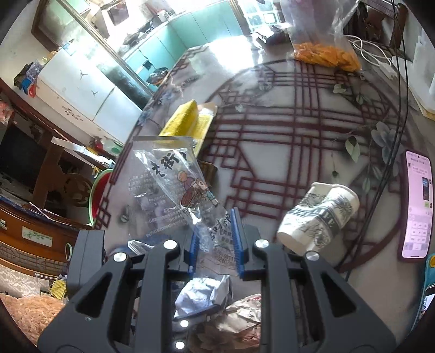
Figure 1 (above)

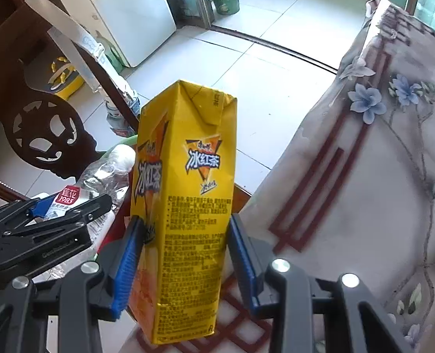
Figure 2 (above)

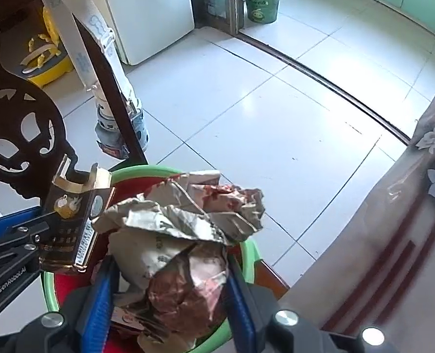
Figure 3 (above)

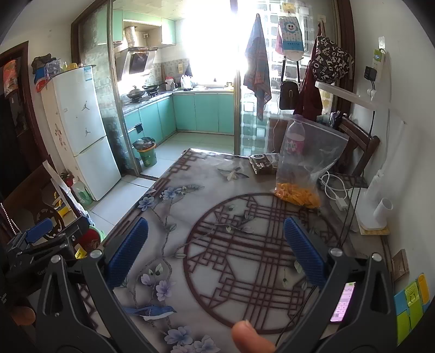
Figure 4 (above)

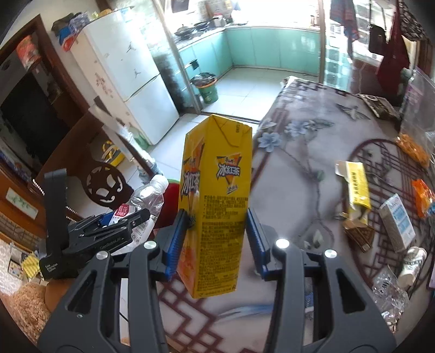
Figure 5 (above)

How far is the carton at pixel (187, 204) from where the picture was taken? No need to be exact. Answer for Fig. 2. ~4 inches
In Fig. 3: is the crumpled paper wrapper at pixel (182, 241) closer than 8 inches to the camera yep
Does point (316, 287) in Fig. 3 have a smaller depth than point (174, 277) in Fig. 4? yep
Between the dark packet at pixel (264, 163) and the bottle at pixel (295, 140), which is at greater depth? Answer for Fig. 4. the dark packet
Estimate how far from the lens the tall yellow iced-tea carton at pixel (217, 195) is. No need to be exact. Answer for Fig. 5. ~4 inches
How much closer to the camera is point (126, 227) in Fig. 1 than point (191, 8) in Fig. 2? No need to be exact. 45 inches
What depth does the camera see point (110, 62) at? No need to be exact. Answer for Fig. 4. ~45 inches
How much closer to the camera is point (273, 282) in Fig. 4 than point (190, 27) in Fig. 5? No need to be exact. 52 inches
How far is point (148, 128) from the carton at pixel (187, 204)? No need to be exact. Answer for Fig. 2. ~2 inches
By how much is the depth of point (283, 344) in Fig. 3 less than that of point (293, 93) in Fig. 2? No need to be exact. 43 inches
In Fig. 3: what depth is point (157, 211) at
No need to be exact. ~4 inches
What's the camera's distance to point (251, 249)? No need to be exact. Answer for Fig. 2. ~4 inches
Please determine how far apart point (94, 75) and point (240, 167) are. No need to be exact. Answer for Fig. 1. ~72 inches
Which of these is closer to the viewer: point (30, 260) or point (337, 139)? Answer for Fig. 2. point (30, 260)
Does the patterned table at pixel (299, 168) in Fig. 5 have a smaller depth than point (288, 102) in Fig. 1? nope
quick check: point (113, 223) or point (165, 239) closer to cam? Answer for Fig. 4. point (165, 239)
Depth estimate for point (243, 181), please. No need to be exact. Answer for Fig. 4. ~24 inches
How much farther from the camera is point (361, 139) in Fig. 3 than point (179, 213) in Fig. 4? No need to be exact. 28 inches
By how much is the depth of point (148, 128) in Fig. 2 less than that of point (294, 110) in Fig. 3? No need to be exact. 46 inches
